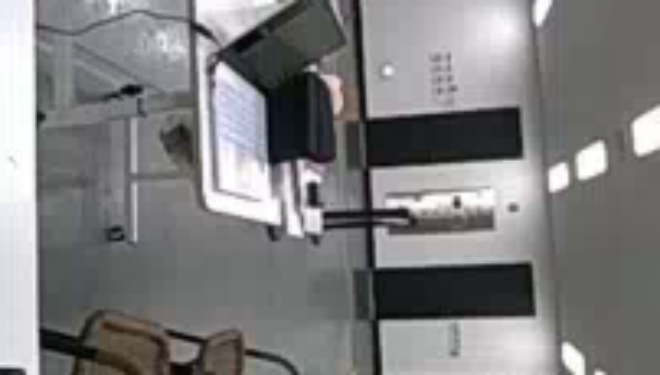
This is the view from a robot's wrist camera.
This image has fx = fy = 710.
Seen from the camera, the point at column 632, row 288 lies at a depth of 6.36 meters.
For the point at column 380, row 99 versus the point at column 272, row 317, the deeper object is the point at column 380, row 99.
Checking the point at column 132, row 197 against the point at column 400, row 125, the farther from the camera turns out to be the point at column 400, row 125.
Looking through the camera, the point at column 370, row 249 is about 9.43 meters away.
The camera depth at the point at column 318, row 353 is 6.30 meters.
